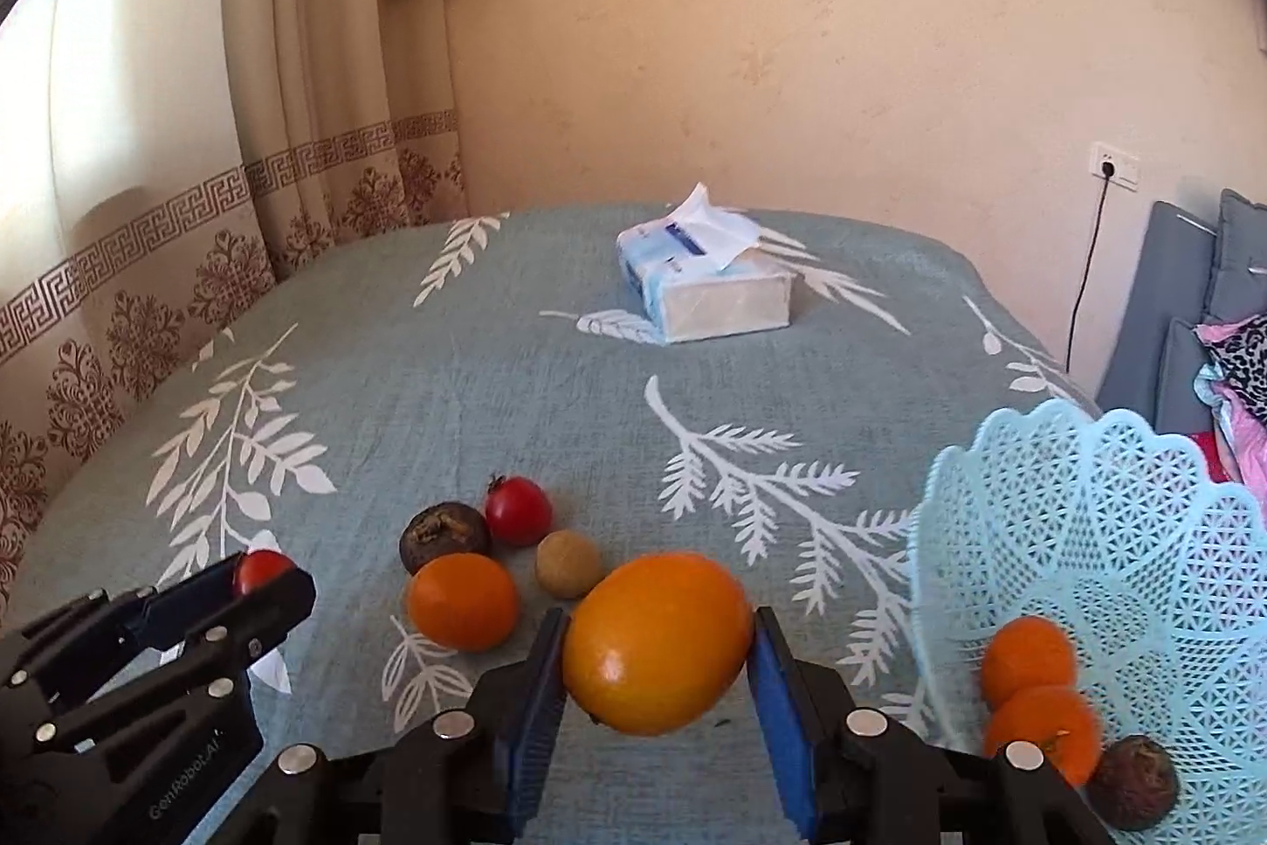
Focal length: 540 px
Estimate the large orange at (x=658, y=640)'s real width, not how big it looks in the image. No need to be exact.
4 cm.
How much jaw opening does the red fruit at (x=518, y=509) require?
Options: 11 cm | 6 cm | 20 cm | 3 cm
3 cm
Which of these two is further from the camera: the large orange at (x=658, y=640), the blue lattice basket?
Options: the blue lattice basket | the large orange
the blue lattice basket
